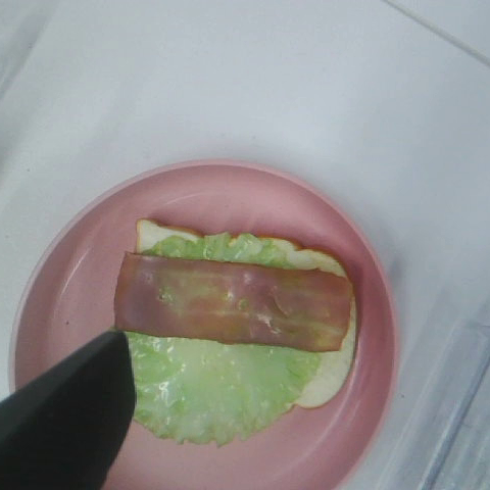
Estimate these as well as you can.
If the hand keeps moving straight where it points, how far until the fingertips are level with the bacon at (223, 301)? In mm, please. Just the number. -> 145
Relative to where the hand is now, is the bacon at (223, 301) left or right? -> left
